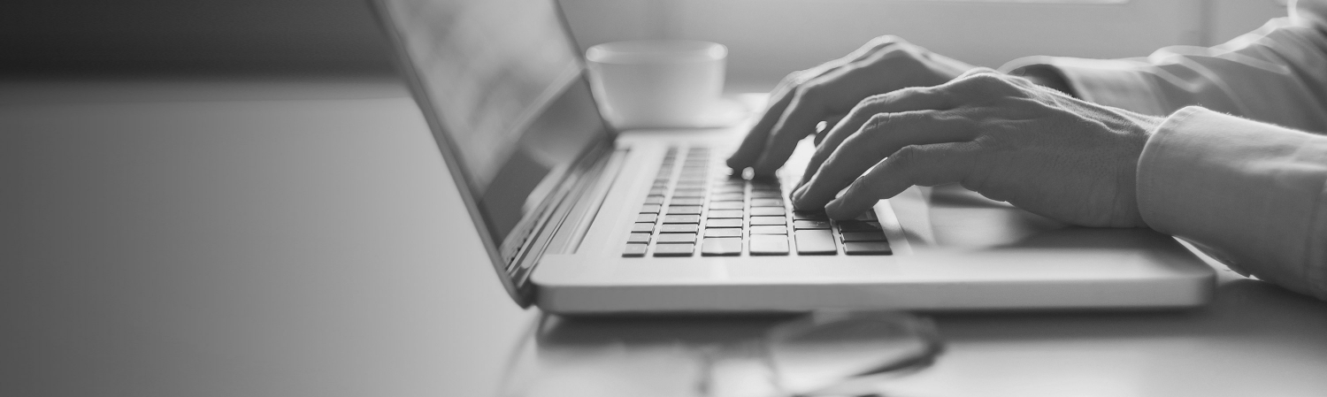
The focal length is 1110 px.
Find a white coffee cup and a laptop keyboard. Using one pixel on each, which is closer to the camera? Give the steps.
White coffee cup: pixel (657, 81), depth ≈ 71.2 cm
Laptop keyboard: pixel (737, 217), depth ≈ 44.4 cm
Comparison: 44.4 < 71.2
Closer to the camera: laptop keyboard
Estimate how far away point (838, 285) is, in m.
0.352
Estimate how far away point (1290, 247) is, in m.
0.371
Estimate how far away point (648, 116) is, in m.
0.724
